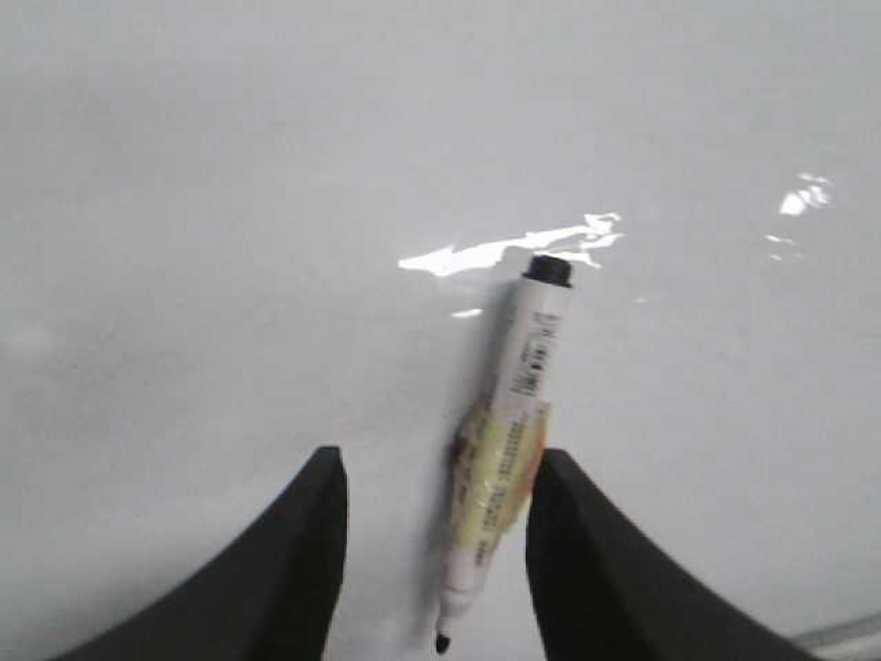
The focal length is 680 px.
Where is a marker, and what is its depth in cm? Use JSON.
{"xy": [503, 430], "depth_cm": 20.0}
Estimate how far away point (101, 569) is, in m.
0.22
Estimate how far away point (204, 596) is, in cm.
7.0
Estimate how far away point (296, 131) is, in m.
0.20
